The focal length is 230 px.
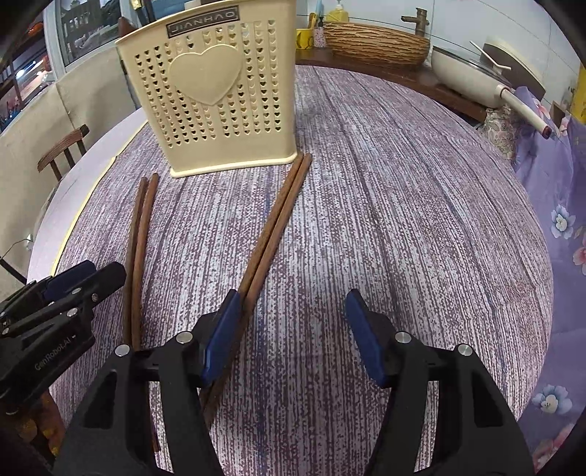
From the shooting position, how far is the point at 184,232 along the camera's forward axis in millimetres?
163

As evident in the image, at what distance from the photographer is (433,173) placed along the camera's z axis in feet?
0.658

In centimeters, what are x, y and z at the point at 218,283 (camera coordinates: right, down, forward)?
(-4.9, 3.1, 13.9)

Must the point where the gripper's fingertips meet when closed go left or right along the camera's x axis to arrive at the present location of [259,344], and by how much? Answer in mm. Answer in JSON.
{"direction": "left", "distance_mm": 21}

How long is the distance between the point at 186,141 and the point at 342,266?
0.562ft

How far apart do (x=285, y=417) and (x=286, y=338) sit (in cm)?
4.7

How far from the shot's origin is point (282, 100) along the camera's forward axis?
0.156m

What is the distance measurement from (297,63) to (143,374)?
2.619 feet

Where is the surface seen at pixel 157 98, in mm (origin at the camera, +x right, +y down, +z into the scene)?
(-111, -112, 132)

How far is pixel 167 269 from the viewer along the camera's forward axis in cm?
14.5

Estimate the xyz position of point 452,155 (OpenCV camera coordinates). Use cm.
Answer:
(20.4, -10.5, 22.4)

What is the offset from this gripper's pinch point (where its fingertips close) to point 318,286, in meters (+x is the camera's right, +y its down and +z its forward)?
(0.014, -0.006, 0.007)

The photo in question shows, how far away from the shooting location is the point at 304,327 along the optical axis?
4.80 inches

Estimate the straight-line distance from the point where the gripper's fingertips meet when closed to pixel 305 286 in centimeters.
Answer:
1.1

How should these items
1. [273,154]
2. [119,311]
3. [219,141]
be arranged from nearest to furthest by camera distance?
1. [119,311]
2. [219,141]
3. [273,154]

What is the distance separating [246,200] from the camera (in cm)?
18.1

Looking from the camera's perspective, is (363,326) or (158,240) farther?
(158,240)

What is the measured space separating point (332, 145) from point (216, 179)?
12.3cm

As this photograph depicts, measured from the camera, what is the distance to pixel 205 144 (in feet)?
0.595

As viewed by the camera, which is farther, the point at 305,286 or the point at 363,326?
the point at 305,286

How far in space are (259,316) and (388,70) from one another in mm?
723

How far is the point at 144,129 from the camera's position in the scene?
11.63 inches

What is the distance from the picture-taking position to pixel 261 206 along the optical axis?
0.576 ft

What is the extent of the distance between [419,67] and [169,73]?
3.058ft

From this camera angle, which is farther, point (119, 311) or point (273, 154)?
point (273, 154)

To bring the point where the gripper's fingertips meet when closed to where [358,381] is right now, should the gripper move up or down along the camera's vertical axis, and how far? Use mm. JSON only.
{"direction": "down", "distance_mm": 43}

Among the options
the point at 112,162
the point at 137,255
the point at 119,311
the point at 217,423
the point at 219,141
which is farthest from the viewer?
the point at 112,162
